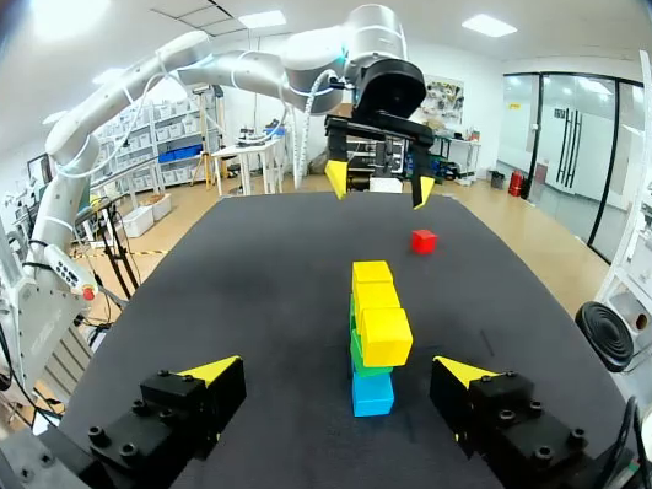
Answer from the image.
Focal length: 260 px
Measure the yellow cube at <386, 337> to the red cube at <425, 241>, straight line. A rough figure will do. Reply in plain English. Roughly 11 inches.
Would a 0.5 inches slot accommodate the yellow cube at <386, 337> widthwise? True or false? False.
